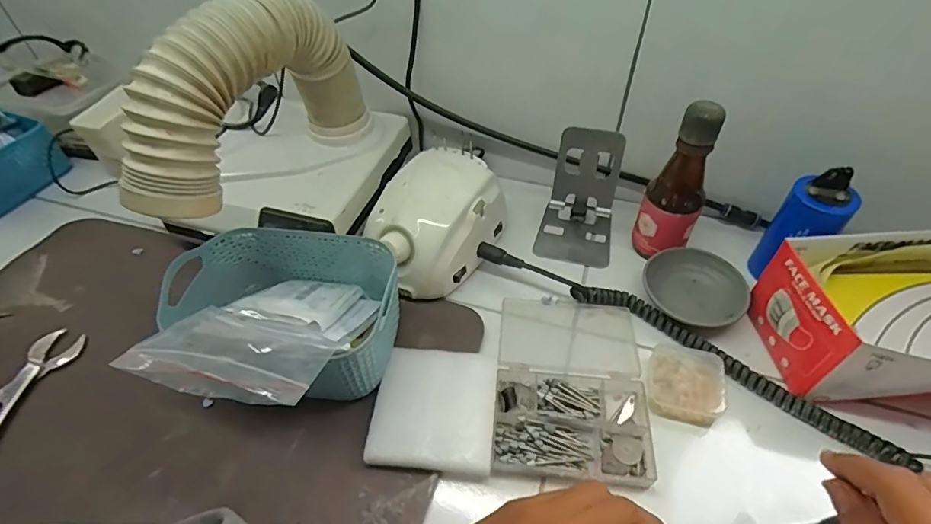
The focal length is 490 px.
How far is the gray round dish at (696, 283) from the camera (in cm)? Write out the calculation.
Endpoints: (644, 287), (749, 287)
Physical size ≈ 9.7 cm
Apparent size = 749 - 644 = 105 px
Distance from the camera = focal length · physical size / apparent size = 490 · 9.7 / 105 = 45.3 cm
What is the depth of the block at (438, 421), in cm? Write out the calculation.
Endpoints: (371, 416), (494, 415)
Physical size ≈ 9.6 cm
Apparent size = √((494 - 371)² + (416 - 415)²) = 123 px
Distance from the camera = focal length · physical size / apparent size = 490 · 9.6 / 123 = 38.2 cm
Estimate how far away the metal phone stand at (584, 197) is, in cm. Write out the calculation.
Endpoints: (589, 128), (569, 262)
Physical size ≈ 13.4 cm
Apparent size = √((589 - 569)² + (262 - 128)²) = 135 px
Distance from the camera = focal length · physical size / apparent size = 490 · 13.4 / 135 = 48.6 cm
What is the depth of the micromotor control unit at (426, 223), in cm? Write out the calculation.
Endpoints: (398, 285), (499, 184)
Physical size ≈ 14.1 cm
Apparent size = √((499 - 398)² + (285 - 184)²) = 143 px
Distance from the camera = focal length · physical size / apparent size = 490 · 14.1 / 143 = 48.3 cm
